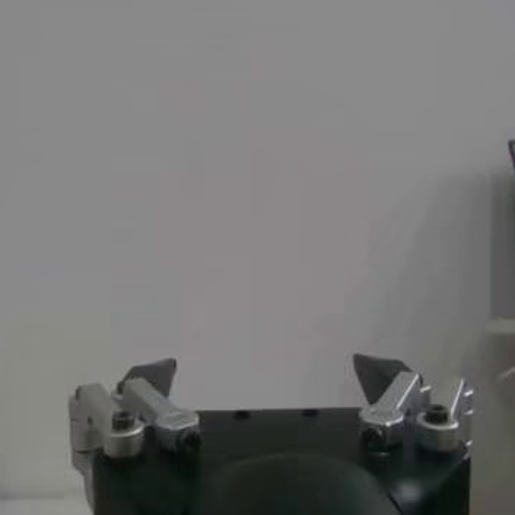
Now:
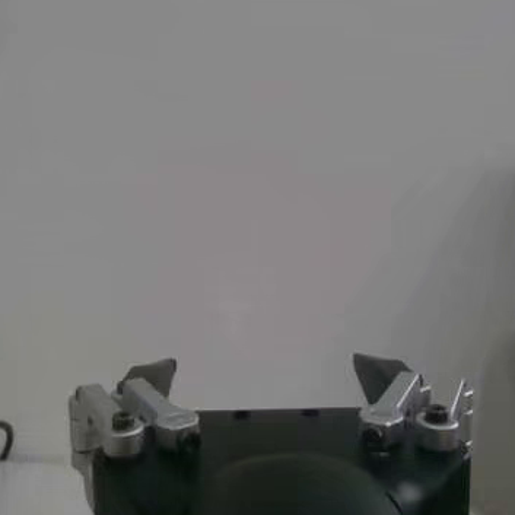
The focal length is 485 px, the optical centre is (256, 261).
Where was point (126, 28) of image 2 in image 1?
[88, 65]
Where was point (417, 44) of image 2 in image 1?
[371, 64]
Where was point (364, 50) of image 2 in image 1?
[319, 73]
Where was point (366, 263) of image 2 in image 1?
[337, 276]
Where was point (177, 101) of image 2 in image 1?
[141, 132]
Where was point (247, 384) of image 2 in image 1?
[227, 404]
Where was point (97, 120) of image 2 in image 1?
[64, 155]
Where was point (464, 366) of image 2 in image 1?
[441, 371]
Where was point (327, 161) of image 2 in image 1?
[292, 180]
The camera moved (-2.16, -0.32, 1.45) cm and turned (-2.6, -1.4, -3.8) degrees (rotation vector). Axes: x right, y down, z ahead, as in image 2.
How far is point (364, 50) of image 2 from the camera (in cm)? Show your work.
In image 1: (319, 73)
Lens distortion: small
Corrected for the turn = (319, 73) rotated by (2.6, 1.4, 3.8) degrees = (346, 52)
Shift in x = 346 - 364 = -18 px
Pixels from centre = 346 - 256 = 90 px
Depth = (focal length × move right - pixels from centre × move ahead) / shift = (485 × (-2.16) - 90 × 1.45) / (-18) = (-1047.6 - 130.5) / (-18) = -1178.1 / (-18) = 65.4 cm
